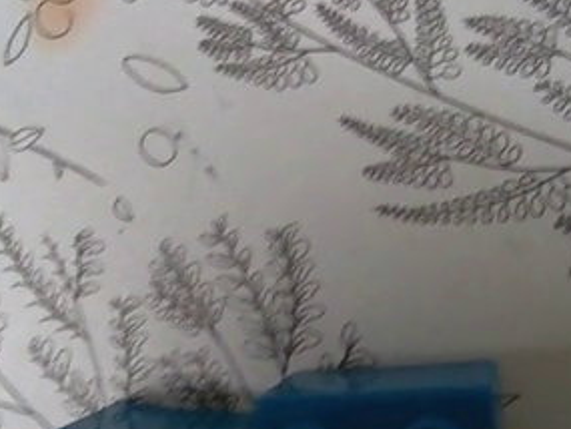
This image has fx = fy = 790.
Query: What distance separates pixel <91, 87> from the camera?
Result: 129 mm
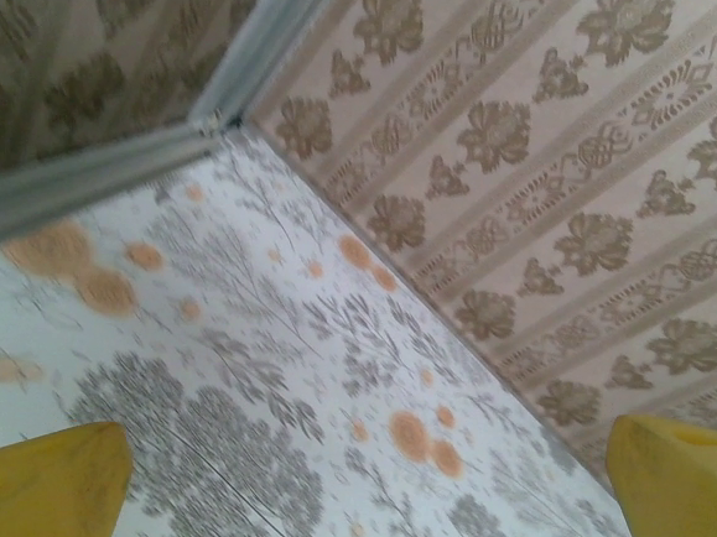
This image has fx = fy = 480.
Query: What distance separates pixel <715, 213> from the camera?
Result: 413 mm
